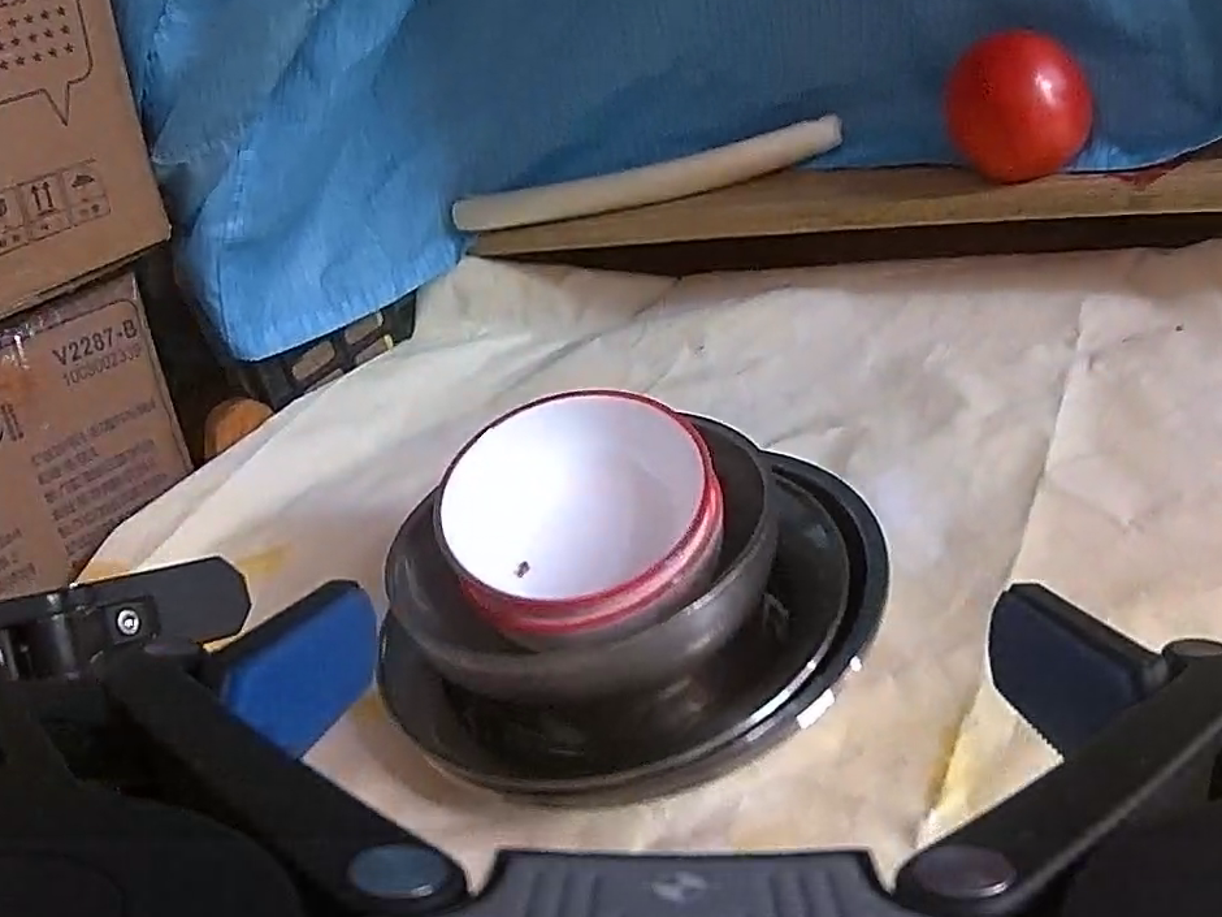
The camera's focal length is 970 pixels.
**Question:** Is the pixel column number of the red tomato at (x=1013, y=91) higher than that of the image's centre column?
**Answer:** yes

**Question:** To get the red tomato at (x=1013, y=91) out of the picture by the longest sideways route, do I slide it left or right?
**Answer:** left

